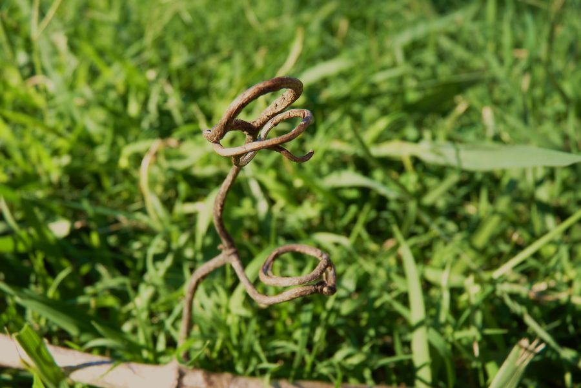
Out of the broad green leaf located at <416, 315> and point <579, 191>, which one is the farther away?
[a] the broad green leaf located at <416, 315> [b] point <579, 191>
b
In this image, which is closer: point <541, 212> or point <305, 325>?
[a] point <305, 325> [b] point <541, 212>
a
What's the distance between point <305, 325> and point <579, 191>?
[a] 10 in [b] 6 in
b
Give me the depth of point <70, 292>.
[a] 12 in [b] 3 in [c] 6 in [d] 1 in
a
